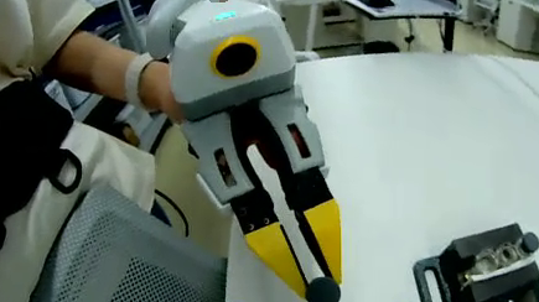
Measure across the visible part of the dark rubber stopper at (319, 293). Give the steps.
Actual size ~ 1.8 cm
Opposite edges: (306, 293), (340, 293)
Apparent size = 340 - 306 = 34 px
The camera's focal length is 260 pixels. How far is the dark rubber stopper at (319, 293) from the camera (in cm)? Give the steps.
Distance = focal length * actual size / apparent size = 260 * 1.8 / 34 = 13.8 cm
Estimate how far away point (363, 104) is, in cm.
42.3
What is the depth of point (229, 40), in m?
0.113
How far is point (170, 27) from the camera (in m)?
0.114
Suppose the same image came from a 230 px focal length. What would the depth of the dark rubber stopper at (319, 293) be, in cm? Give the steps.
Distance = focal length * actual size / apparent size = 230 * 1.8 / 34 = 12.2 cm
